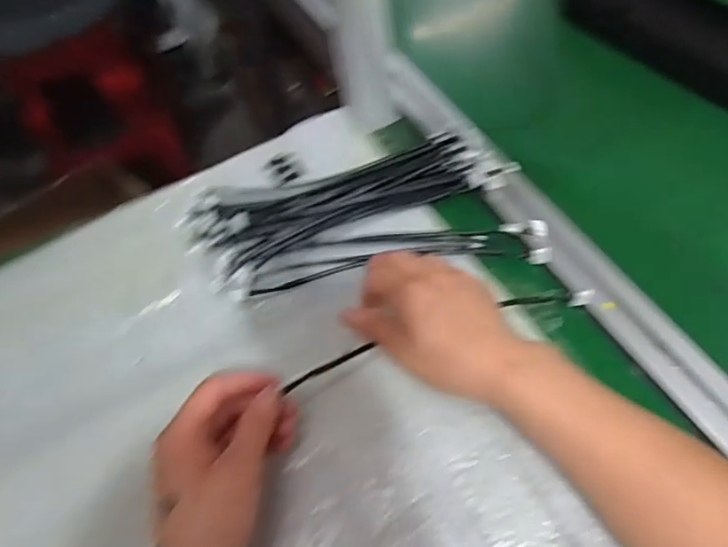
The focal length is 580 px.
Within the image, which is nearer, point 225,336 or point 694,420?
point 694,420

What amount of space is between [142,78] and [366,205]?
146.0cm

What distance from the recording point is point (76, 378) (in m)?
0.445

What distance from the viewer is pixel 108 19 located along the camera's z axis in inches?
60.76

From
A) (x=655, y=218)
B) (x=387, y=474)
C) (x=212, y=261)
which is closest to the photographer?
(x=387, y=474)

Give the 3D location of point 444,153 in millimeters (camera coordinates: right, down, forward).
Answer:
(76, -112, 523)

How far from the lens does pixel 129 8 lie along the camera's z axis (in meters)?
1.617

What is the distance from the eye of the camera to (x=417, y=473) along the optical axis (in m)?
0.376

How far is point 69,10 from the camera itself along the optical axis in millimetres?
1431

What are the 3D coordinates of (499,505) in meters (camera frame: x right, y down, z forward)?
(0.084, 0.140, 0.356)

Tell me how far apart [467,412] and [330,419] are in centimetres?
9.3

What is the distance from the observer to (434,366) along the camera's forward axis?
35.2 cm

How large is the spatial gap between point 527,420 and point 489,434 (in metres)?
0.047

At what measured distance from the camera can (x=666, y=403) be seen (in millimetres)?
389

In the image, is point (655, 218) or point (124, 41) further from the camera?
point (124, 41)

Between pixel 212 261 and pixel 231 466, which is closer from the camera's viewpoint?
pixel 231 466

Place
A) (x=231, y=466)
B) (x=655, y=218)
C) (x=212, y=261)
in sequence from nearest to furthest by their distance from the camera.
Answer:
(x=231, y=466), (x=212, y=261), (x=655, y=218)

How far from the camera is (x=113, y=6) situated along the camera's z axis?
1535 millimetres

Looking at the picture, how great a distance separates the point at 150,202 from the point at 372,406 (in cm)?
27.0

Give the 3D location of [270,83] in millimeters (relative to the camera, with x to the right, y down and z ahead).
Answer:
(-238, -493, 1477)

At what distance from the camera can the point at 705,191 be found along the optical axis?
1.764ft

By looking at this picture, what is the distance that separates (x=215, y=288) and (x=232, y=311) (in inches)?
1.06

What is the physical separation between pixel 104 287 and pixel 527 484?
35.5 centimetres
